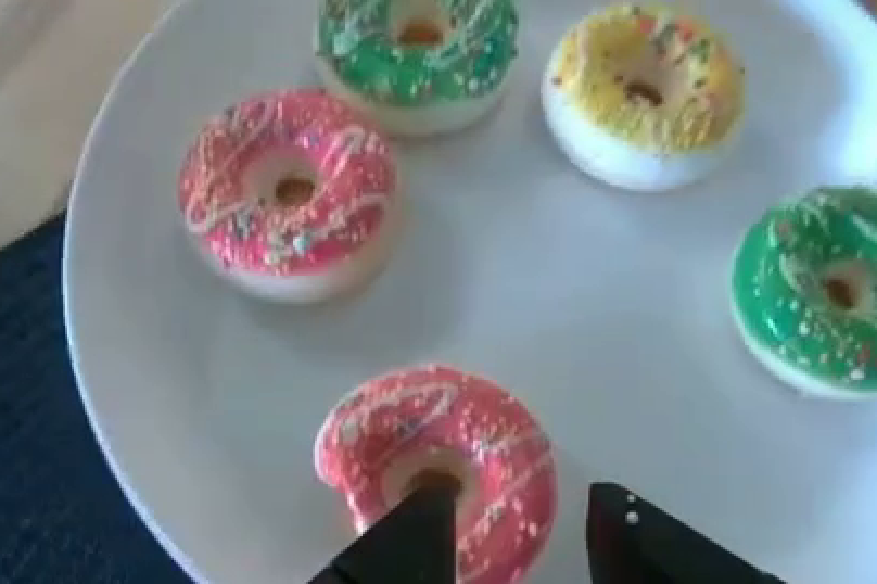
The gripper-frame move from the fingertips to the tiny pink donut is 1.1 cm to the left, 0.3 cm up and 2.3 cm forward.
The sideways correction needed to align the end effector with the small white plate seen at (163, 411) is 7.0 cm to the left.
Ignoring sideways offset, the small white plate is ahead of the fingertips along the gripper's pointing direction by 3.0 cm.
